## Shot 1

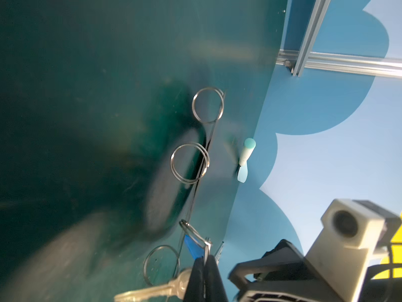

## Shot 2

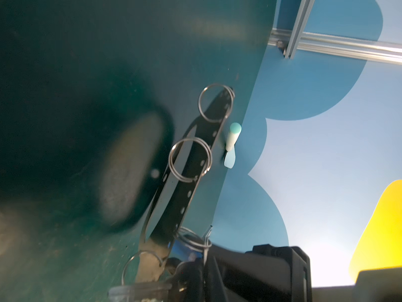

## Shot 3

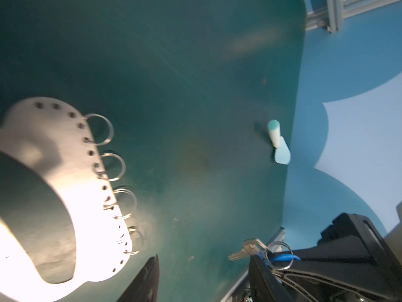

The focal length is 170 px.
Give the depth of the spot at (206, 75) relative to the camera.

Around 0.237 m.

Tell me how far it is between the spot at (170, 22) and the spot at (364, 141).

Around 0.637 m.

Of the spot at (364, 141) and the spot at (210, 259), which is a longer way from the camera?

The spot at (364, 141).

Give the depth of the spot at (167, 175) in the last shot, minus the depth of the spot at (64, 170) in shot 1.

0.136 m.

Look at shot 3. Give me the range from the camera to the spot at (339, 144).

Around 0.555 m.

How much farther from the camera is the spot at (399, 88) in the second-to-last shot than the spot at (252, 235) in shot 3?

0.113 m.

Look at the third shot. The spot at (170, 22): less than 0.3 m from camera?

Yes.

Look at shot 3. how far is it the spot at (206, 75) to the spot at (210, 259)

Around 0.274 m.

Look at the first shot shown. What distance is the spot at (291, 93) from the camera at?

Around 0.636 m.

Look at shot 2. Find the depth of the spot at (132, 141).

Around 0.115 m.

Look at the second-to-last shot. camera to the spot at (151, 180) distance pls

Around 0.152 m.

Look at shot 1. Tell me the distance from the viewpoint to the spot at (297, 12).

Around 0.486 m.

